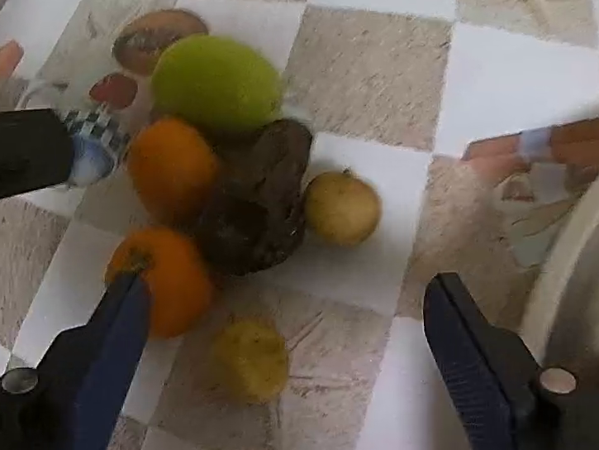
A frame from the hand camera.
> If the orange at (163, 255) were pushed a little toward the right edge of the frame, would it get farther from the centre?
A. no
B. yes
A
> In a y-up frame laid over the photo, is the y component of the offset vector from the green fruit at (213, 83) toward the small brownish-yellow fruit at (342, 207) negative or positive?
A. negative
B. positive
A
> In this photo, which way should my eyes move to go from the green fruit at (213, 83) to the small brownish-yellow fruit at (342, 207), right or left?
A. right
B. left
A
> If you stuck a marker halfway between the orange at (163, 255) and the small brownish-yellow fruit at (342, 207), which side of the marker would the orange at (163, 255) be on, right or left?
A. left
B. right
A
